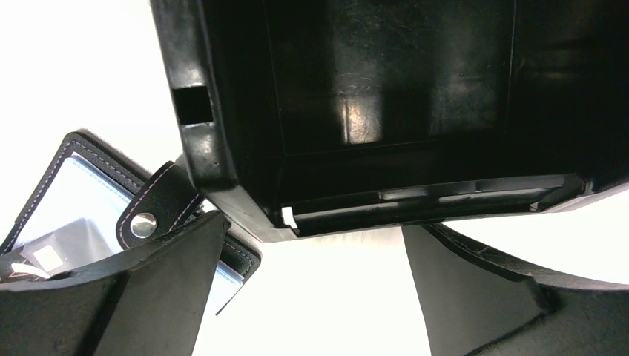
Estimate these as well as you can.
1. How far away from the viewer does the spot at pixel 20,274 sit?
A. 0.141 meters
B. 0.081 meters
A. 0.141 meters
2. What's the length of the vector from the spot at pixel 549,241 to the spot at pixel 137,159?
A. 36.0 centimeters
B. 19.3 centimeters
B. 19.3 centimeters
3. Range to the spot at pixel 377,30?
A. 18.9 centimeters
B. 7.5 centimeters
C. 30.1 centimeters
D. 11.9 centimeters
D. 11.9 centimeters
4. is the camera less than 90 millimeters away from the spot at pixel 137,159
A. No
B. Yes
A. No
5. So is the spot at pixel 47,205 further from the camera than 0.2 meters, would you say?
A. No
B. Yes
A. No
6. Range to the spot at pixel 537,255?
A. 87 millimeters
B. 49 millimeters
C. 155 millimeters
C. 155 millimeters
